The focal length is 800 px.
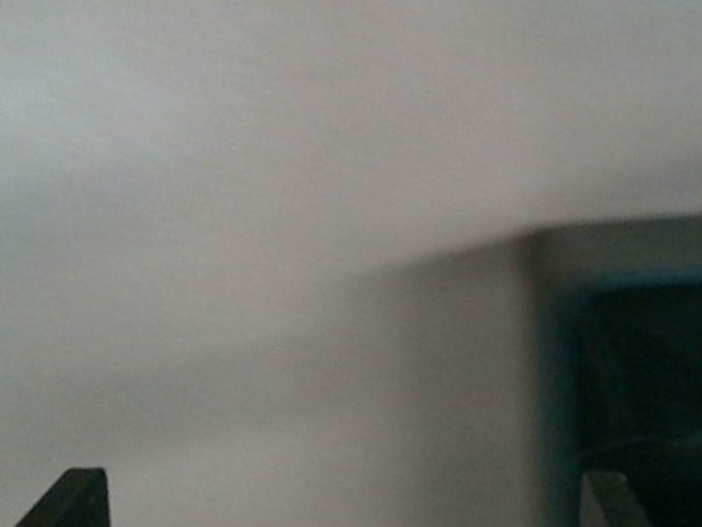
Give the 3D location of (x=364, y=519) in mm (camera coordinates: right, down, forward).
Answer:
(6, 109, 350)

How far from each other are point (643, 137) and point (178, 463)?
0.233m

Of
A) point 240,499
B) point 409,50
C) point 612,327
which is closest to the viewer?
point 409,50

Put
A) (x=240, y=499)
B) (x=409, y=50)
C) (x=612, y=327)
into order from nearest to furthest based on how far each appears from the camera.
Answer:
(x=409, y=50) < (x=612, y=327) < (x=240, y=499)

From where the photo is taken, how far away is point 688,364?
32.0 centimetres

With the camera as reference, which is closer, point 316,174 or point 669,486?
point 316,174

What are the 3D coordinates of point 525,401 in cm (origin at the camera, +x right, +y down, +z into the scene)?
(7.2, 5.7, 33.1)

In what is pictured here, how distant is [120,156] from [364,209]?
0.097 meters

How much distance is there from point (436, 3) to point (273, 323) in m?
0.141

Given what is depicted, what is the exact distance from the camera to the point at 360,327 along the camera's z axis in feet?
1.073

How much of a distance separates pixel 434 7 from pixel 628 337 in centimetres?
15.1

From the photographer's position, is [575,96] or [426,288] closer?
[575,96]

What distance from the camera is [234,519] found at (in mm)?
353

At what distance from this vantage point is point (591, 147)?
302mm

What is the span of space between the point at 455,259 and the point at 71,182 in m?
0.154

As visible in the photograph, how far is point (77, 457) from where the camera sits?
350mm

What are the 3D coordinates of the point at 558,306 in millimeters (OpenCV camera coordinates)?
(83, 17, 318)

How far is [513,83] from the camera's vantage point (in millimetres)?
297

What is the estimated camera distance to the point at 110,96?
308 mm

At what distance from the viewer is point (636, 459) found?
13.07 inches

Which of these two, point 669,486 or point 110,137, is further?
point 669,486

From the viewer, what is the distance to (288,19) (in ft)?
0.973
